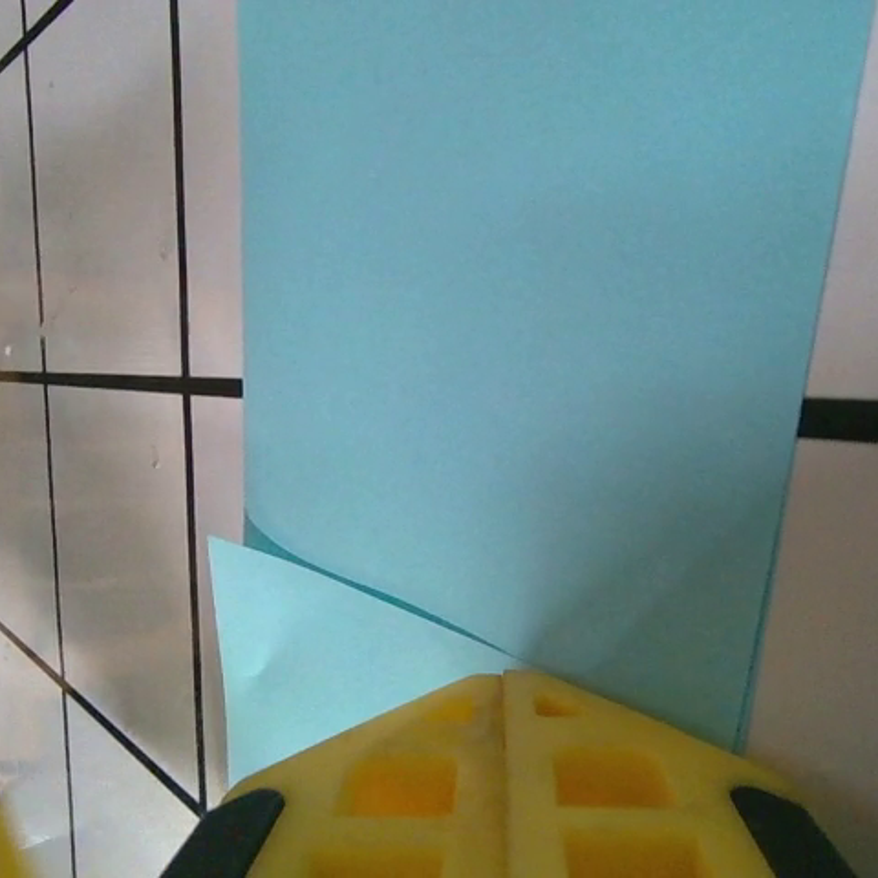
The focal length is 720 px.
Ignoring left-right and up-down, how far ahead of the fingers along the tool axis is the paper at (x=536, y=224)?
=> 0.9 inches
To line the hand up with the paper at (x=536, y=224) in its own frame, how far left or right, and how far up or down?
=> right by 0.2 inches, up by 2.3 inches
